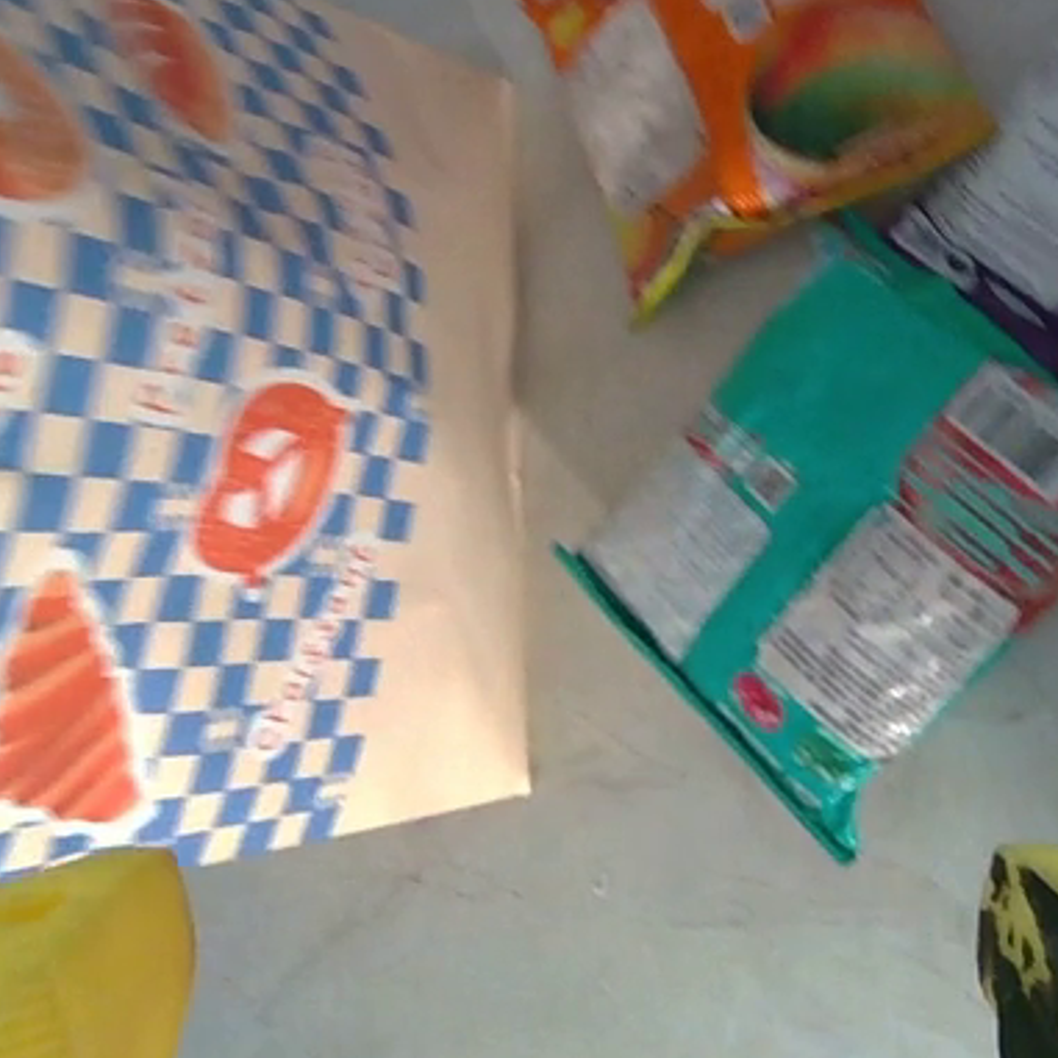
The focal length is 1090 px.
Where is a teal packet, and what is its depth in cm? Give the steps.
Position in the image: (889, 490)
Opposite edges: (694, 704), (1016, 348)
Size in pixels = √((1016 - 694)² + (704 - 348)²) = 480 px
Actual size ≈ 13.7 cm
Depth = focal length · actual size / size in pixels = 1090 · 13.7 / 480 = 31.1 cm
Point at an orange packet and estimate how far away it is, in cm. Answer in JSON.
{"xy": [759, 70], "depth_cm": 32.5}
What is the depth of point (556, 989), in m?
0.398
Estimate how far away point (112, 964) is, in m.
0.079
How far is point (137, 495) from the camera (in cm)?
23.3
